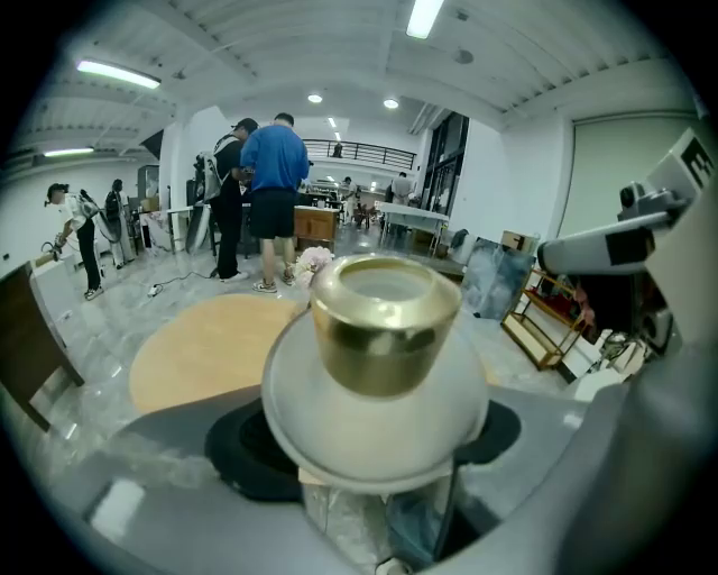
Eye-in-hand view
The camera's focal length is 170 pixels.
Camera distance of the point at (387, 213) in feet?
approx. 9.5 ft
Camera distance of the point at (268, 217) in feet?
approx. 3.9 ft
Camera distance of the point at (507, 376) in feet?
approx. 3.0 ft
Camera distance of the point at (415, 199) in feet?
approx. 17.4 ft
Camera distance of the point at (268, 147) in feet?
approx. 3.0 ft
